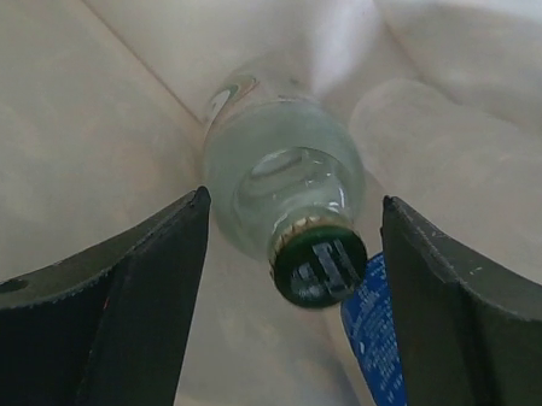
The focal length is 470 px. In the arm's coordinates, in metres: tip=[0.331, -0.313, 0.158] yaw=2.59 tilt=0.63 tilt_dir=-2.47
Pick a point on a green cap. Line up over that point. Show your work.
Green cap: pixel (318, 268)
Spot straight below the gripper: (294, 203)
Offset right in the picture ≈ 0.002 m
Offset up in the picture ≈ -0.008 m
Picture right, in the arm's axes = (cos(yaw), sin(yaw)) = (cos(2.59), sin(2.59)) = (-0.852, 0.524)
Picture up, in the arm's axes = (-sin(yaw), cos(yaw)) = (-0.524, -0.852)
Move = offset right × picture right + offset up × picture up = 0.002 × (-0.852, 0.524) + (-0.008) × (-0.524, -0.852) = (0.002, 0.008) m
Goal = tip + move = (0.331, -0.313) + (0.002, 0.008) = (0.333, -0.305) m
Length of the move = √(0.002² + 0.008²) = 0.008 m
Lined up before moving (within 0.02 m)? 0.008 < 0.02, so yes
